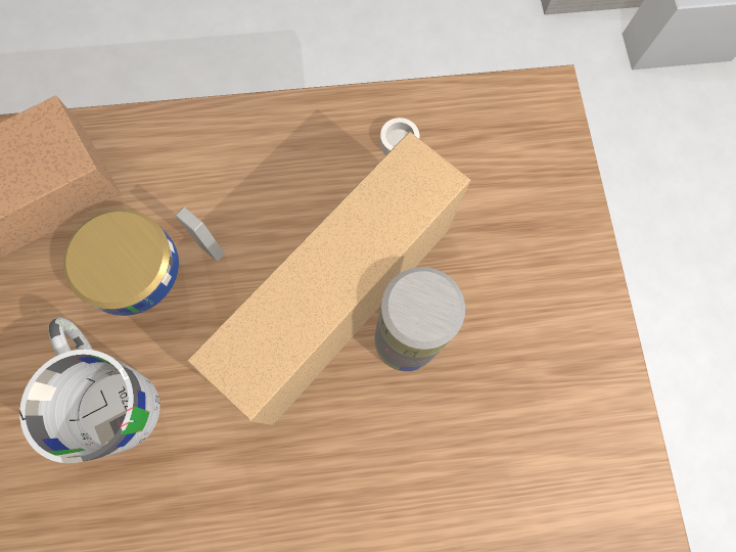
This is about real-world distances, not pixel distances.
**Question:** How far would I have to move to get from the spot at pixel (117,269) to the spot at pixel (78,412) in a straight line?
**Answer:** about 117mm

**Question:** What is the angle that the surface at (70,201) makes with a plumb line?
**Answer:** about 0°

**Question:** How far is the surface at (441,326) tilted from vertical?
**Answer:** about 90°

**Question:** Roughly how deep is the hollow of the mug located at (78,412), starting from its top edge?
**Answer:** about 73mm

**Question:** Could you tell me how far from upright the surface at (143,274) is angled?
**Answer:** about 90°

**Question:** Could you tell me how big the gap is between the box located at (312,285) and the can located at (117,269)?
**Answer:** about 83mm

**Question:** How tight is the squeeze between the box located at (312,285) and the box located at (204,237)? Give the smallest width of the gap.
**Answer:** about 74mm

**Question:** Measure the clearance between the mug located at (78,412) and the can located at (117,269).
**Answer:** about 18mm

